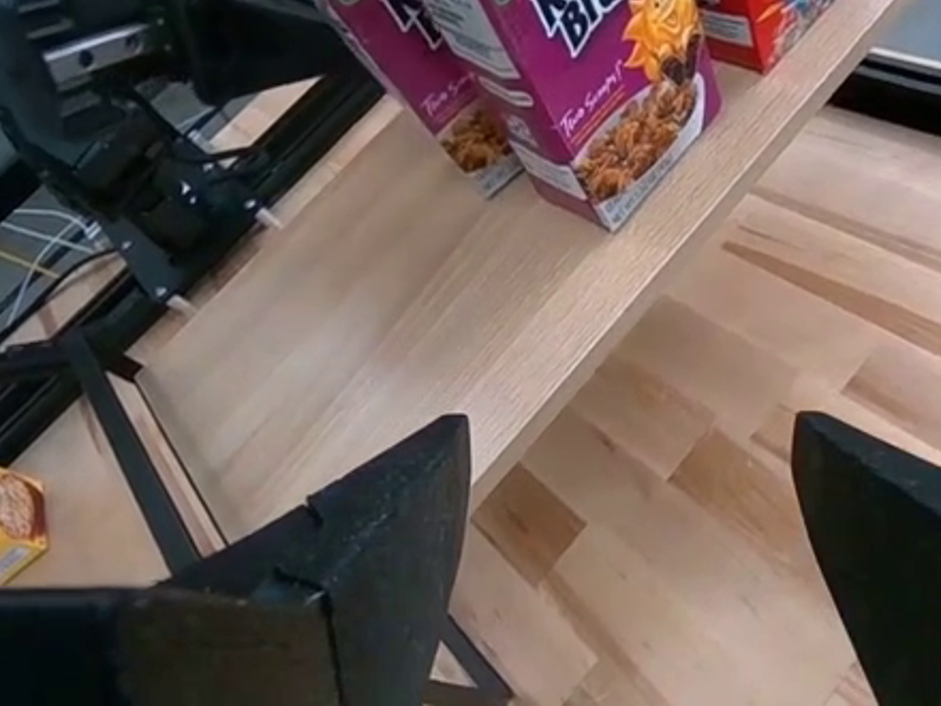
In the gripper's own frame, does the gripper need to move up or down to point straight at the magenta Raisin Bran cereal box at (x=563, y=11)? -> Up.
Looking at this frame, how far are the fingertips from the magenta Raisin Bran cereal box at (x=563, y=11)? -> 15.0 cm.
